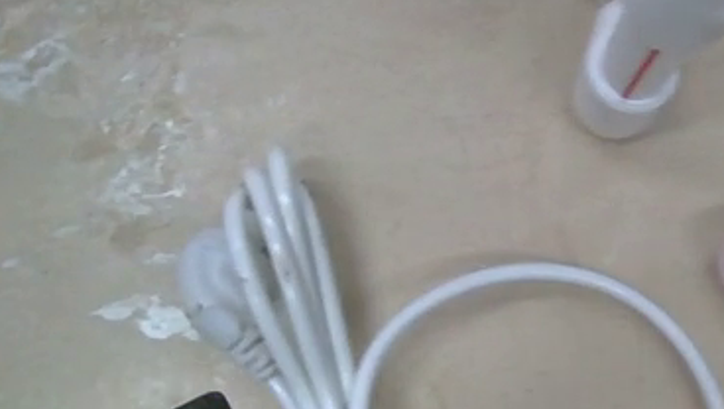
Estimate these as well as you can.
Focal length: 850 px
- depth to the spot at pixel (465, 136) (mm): 343
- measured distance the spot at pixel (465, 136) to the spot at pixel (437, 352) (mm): 87
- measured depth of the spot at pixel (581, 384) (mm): 321
